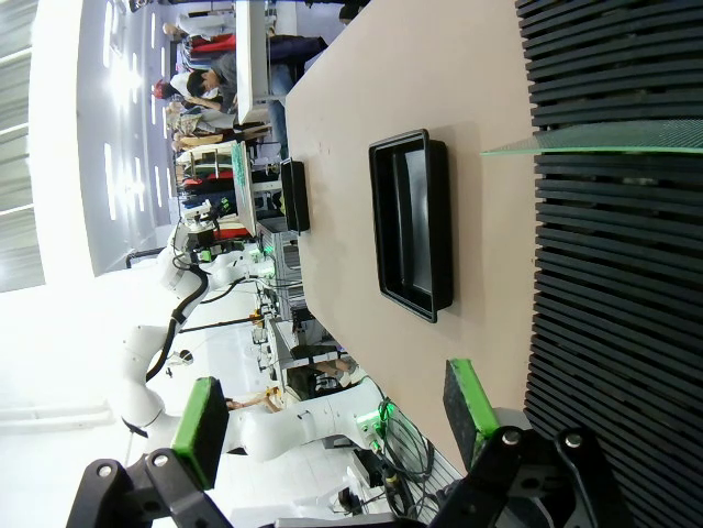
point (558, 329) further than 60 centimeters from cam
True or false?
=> False.
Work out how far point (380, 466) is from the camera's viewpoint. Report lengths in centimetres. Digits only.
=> 103.1
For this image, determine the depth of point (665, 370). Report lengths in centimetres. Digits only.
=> 16.2
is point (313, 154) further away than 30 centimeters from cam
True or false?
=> True.
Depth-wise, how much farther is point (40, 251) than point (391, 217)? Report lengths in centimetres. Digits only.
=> 275.9
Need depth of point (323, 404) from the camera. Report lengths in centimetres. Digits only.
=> 101.2
